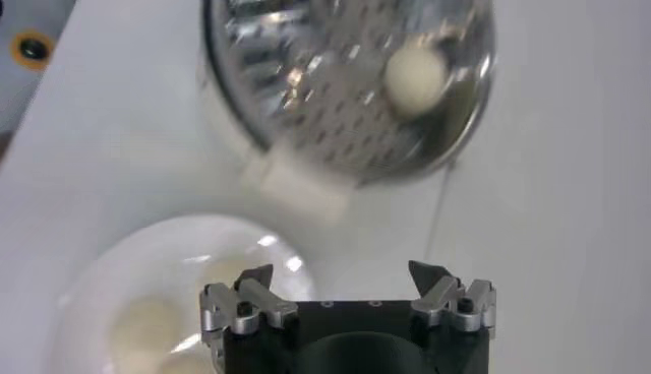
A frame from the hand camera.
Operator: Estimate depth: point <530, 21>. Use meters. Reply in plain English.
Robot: Measured from the camera, point <530, 21> is 0.658 meters away.
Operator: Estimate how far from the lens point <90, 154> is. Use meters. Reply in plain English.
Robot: The z-distance from the camera to point <90, 154> is 0.380 meters.
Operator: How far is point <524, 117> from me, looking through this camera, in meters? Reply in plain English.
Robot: Point <524, 117> lies at roughly 0.668 meters from the camera.
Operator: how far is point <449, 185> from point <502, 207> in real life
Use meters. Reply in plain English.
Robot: From point <502, 207> to point <449, 185> it is 0.151 meters.
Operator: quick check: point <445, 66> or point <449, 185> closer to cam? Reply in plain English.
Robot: In the depth comparison of point <445, 66> and point <449, 185>, the closer one is point <445, 66>.
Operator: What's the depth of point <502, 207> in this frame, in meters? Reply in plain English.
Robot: From the lens, point <502, 207> is about 0.676 meters away.
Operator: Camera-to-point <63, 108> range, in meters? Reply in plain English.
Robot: The depth at point <63, 108> is 0.370 meters.
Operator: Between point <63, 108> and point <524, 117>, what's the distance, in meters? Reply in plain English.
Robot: A straight line from point <63, 108> to point <524, 117> would be 0.753 meters long.
